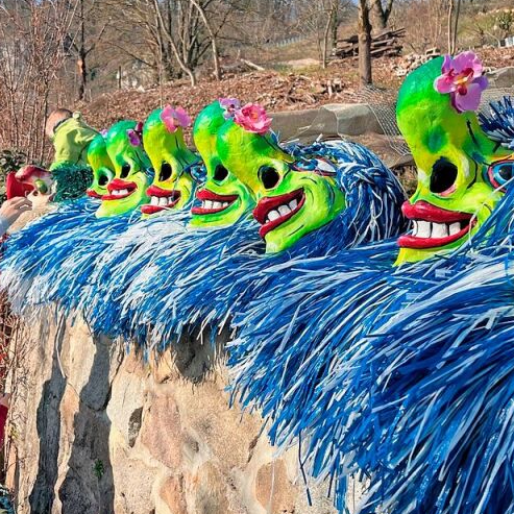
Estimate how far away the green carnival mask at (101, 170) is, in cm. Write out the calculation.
Edges: (98, 134), (101, 199)
Real size ≈ 31.3 cm
Apparent size = sqrt((101 - 98)^2 + (199 - 134)^2) = 65 px
Focal length ≈ 760 px
Depth = focal length * real size / apparent size = 760 * 31.3 / 65 = 366.0 cm
